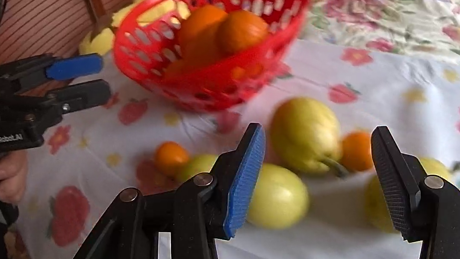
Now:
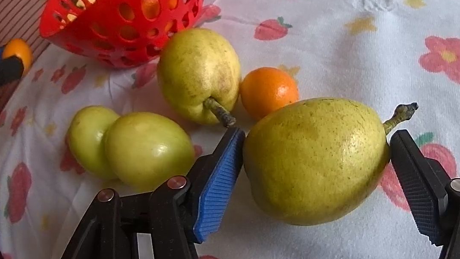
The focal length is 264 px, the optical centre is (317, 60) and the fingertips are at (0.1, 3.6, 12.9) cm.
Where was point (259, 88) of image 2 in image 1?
[358, 148]
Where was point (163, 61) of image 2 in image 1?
[286, 125]
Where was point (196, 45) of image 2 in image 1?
[315, 115]
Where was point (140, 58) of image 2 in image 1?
[223, 106]
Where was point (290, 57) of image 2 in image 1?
[363, 119]
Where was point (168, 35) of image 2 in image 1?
[252, 89]
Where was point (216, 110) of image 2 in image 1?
[333, 165]
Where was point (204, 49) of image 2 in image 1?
[321, 117]
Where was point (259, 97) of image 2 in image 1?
[358, 155]
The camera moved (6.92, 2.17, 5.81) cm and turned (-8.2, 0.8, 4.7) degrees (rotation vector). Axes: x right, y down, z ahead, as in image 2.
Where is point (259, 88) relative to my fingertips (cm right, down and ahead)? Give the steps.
Match in image 1: (358, 148)
Lens distortion: small
Corrected for the turn = (358, 148) rotated by (8.2, -0.8, -4.7) degrees = (358, 104)
Shift in x = 358 - 259 = 99 px
Pixels from centre = 358 - 317 = 41 px
Depth = (focal length * move right - pixels from centre * move ahead) / shift = (264 * 6.92 - 41 * 5.81) / 99 = (1826.88 - 238.21) / 99 = 1588.67 / 99 = 16.0 cm
Right of the camera = (x - centre x) * depth / focal length = (259 - 317) * 16.0 / 264 = -3.5 cm
Down from the camera = (y - centre y) * depth / focal length = (88 - 60) * 16.0 / 264 = 1.7 cm
From the fingertips = (right, down, depth) - fingertips = (-3.5, 1.7, 16.0) - (0.1, 3.6, 12.9) = (-3.6, -1.9, 3.1) cm
Would closing now pinch that exact spot? no
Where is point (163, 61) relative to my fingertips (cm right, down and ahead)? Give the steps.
Match in image 1: (286, 125)
Lens distortion: too large to triangulate
Depth: about 14.2 cm
Right of the camera: about -9.4 cm
Down from the camera: about 0.1 cm
From the fingertips = (right, down, depth) - fingertips = (-9.4, 0.1, 14.2) - (0.1, 3.6, 12.9) = (-9.5, -3.5, 1.3) cm
Would closing now pinch that exact spot? no
